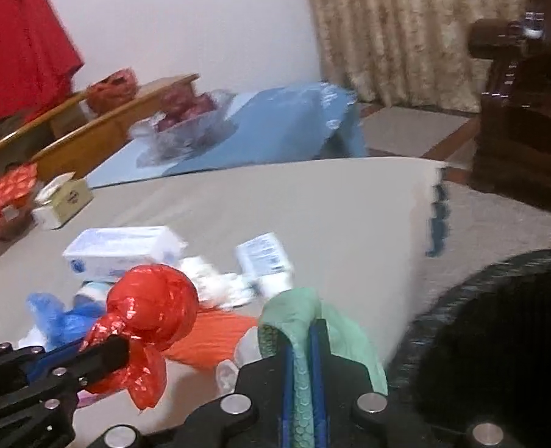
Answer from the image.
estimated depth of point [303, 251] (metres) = 0.42
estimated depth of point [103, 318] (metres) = 0.19
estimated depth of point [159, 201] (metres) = 0.64
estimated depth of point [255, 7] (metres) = 2.09
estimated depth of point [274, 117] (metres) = 0.89
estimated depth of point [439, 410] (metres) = 0.25
